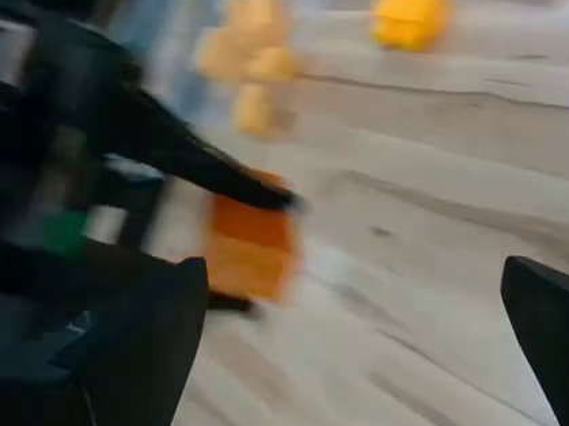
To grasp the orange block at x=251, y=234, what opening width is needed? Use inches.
1.1 in
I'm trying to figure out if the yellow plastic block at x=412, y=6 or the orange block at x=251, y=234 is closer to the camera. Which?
The orange block
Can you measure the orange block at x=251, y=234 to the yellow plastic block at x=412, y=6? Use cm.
35.5 cm
